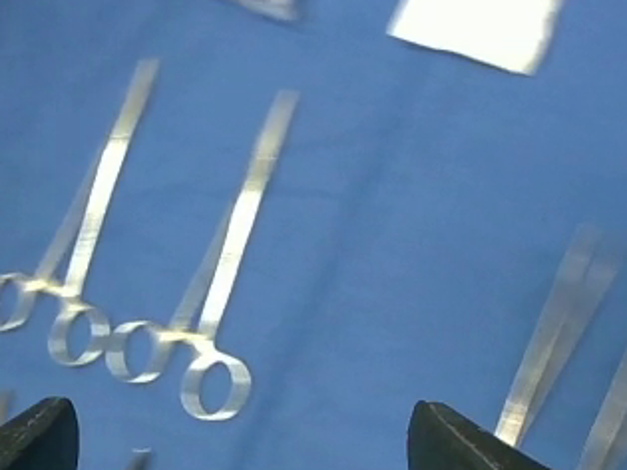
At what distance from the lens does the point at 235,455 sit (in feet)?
1.131

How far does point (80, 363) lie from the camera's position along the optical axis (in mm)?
377

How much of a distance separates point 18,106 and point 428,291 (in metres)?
0.246

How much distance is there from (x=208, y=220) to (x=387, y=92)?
101mm

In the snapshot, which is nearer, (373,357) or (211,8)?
(373,357)

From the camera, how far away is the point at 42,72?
42.5cm

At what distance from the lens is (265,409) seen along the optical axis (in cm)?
34.6

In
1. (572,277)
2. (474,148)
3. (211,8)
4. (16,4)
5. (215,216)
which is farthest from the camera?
(16,4)

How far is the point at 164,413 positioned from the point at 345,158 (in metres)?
0.145

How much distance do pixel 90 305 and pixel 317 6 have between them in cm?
18.2

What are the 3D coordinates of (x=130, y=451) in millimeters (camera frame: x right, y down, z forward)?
(-87, 103, 360)

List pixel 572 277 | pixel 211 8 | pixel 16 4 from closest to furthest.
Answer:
pixel 572 277
pixel 211 8
pixel 16 4

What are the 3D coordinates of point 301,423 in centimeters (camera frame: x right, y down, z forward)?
(-0.5, 8.3, 34.0)

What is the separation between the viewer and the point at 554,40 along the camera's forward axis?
0.348 meters

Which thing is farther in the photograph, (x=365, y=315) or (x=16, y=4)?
(x=16, y=4)

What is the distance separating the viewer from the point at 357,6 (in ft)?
1.239

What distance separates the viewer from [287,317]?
13.90 inches

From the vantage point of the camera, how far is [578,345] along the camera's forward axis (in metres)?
0.316

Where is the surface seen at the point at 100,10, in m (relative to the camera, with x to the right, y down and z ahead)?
(-0.114, -0.119, 0.422)

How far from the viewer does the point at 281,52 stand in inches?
15.13

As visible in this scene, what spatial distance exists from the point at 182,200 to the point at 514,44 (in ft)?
0.542

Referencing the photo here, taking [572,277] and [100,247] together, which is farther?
[100,247]

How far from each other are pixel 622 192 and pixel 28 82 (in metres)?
0.303
